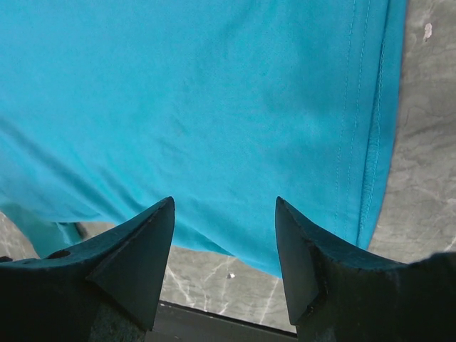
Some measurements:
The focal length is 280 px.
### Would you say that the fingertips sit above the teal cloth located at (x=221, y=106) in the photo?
Nope

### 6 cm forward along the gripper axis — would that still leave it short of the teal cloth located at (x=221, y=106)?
Yep

